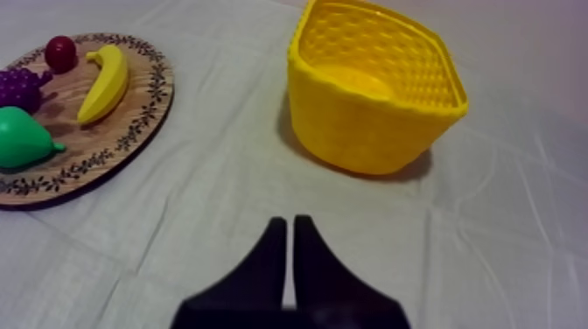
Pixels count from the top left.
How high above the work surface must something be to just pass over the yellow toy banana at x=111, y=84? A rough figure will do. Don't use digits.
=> Four centimetres
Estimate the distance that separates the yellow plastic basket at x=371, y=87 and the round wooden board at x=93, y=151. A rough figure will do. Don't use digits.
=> Thirty-six centimetres
